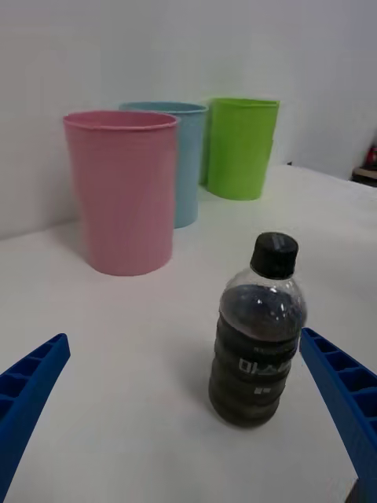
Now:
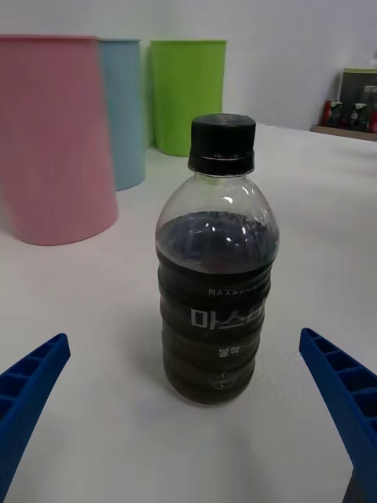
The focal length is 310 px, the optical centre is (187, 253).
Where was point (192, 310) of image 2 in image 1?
[241, 359]
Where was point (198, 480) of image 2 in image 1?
[230, 481]
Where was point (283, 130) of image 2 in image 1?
[325, 177]
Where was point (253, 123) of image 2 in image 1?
[296, 249]
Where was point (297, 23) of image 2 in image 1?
[348, 78]
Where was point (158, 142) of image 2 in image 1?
[208, 182]
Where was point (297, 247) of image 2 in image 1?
[324, 303]
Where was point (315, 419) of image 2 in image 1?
[322, 452]
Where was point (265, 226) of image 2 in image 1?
[297, 310]
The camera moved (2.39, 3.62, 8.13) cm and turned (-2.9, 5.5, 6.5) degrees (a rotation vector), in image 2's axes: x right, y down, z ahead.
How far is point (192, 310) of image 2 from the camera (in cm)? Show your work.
In image 1: (241, 359)
Lens distortion: small
Without the rotation = (241, 359) rotated by (2.9, -5.5, -6.5) degrees = (221, 336)
Disparity in x = 221 − 192 = 29 px
Pixels from centre = 221 − 187 = 34 px
Depth = (focal length × move right − pixels from centre × move ahead) / disparity = (310 × 2.39 − 34 × 8.13) / 29 = (740.9 − 276.42) / 29 = 464.48 / 29 = 16.0 cm
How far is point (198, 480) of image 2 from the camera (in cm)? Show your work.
In image 1: (230, 481)
Lens distortion: small
Without the rotation = (230, 481) rotated by (2.9, -5.5, -6.5) degrees = (223, 451)
Disparity in y = 451 − 480 = -29 px
Pixels from centre = 451 − 253 = 198 px
Depth = (focal length × move down − pixels from centre × move ahead) / disparity = (310 × 3.62 − 198 × 8.13) / (-29) = (1122.2 − 1609.74) / (-29) = -487.54 / (-29) = 16.8 cm
